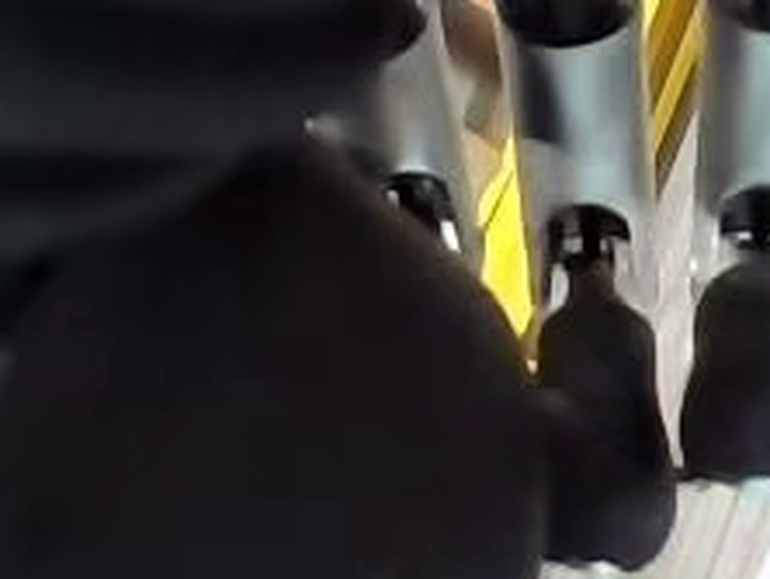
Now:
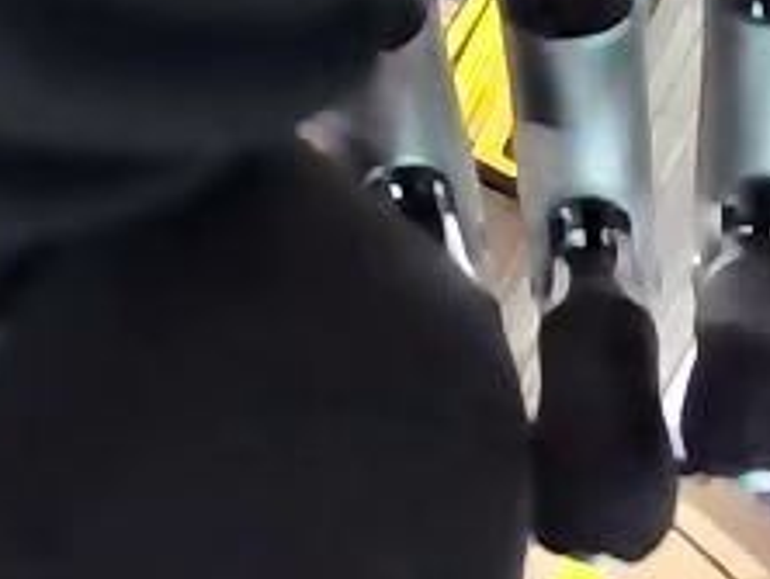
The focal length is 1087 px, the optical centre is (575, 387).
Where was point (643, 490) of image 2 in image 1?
on the gripper
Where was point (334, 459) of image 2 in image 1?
on the gripper
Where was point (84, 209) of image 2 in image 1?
on the gripper
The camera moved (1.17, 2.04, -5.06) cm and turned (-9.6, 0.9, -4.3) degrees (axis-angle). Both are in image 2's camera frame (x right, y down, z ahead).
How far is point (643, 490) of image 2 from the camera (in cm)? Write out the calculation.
Match in image 1: it moves with the camera, so can't triangulate
Depth ~ 10.7 cm
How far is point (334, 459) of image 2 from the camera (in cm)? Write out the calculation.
Match in image 1: it moves with the camera, so can't triangulate
Depth ~ 7.0 cm
